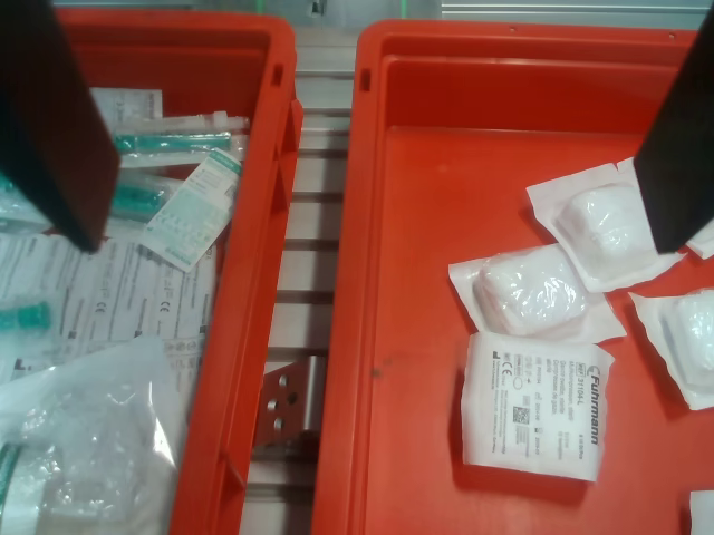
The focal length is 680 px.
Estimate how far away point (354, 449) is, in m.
0.299
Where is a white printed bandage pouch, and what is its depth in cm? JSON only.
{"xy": [533, 407], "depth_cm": 35.3}
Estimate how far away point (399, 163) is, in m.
0.479
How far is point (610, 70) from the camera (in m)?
0.440
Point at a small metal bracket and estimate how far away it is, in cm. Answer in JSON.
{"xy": [293, 389], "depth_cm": 36.1}
